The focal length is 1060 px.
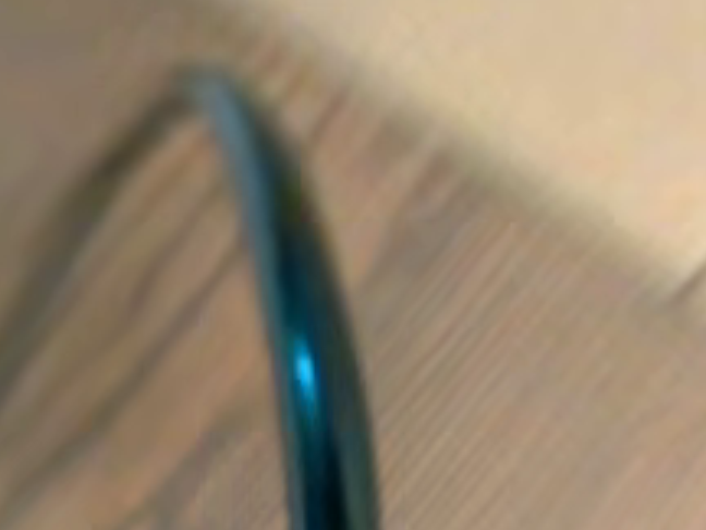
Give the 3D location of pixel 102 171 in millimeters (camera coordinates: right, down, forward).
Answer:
(-79, -29, 333)

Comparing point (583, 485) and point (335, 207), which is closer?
point (583, 485)

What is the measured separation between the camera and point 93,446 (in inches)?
11.40

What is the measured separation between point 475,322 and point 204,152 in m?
0.101

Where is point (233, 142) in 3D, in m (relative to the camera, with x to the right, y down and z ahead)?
(-0.037, -0.037, 0.334)

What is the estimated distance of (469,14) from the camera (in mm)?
343

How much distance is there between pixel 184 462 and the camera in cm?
29.0

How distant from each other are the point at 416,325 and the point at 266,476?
6.4 centimetres

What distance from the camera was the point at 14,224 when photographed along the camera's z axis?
32.2 cm

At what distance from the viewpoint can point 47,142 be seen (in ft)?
1.105

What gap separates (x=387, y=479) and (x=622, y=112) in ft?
0.433

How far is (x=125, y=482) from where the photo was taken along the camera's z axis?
0.285 metres

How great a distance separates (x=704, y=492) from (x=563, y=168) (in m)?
0.109

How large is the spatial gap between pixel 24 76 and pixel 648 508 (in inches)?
9.27

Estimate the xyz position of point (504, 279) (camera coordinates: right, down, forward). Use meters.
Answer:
(0.045, 0.005, 0.326)

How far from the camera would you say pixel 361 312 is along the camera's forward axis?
31.6 centimetres

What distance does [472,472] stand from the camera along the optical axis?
0.969 ft

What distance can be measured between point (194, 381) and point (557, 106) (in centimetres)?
14.2

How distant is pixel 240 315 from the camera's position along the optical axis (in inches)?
12.31
